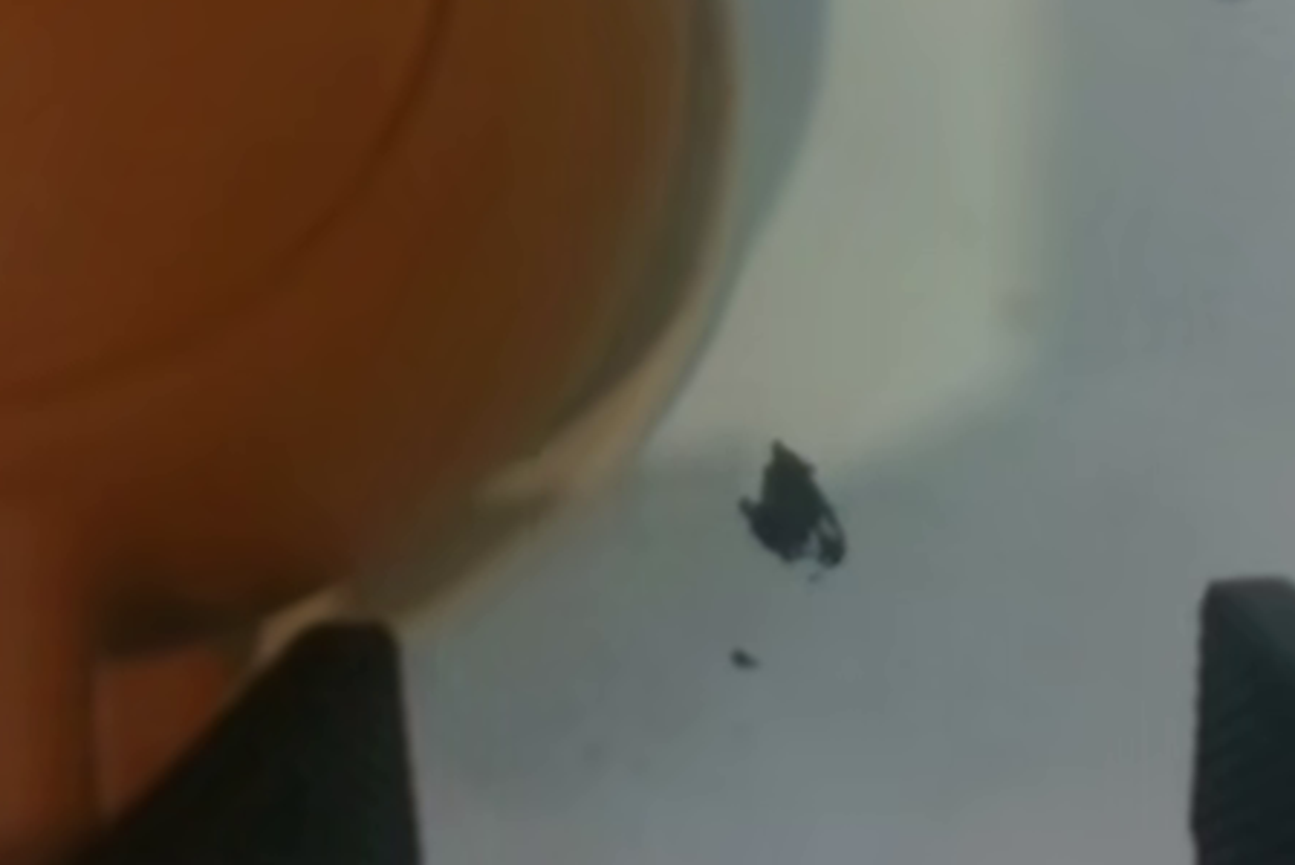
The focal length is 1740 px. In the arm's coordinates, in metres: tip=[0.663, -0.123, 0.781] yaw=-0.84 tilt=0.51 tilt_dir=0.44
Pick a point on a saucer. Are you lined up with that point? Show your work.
Saucer: pixel (591, 449)
Where the gripper would land: (696, 624)
Gap right in the image ≈ -0.009 m
Gap up in the image ≈ 0.016 m
Image right, in the arm's axes = (cos(yaw), sin(yaw)) = (cos(-0.84), sin(-0.84)) = (0.667, -0.745)
Image up, in the arm's axes = (-sin(yaw), cos(yaw)) = (0.745, 0.667)
Move = gap right · image right + gap up · image up = -0.009 · (0.667, -0.745) + 0.016 · (0.745, 0.667) = (0.006, 0.017) m
Target = tip + move = (0.663, -0.123) + (0.006, 0.017) = (0.669, -0.106) m
Length of the move = √(0.006² + 0.017²) = 0.018 m
Lined up (within 0.02 m)? 0.018 < 0.02, so yes
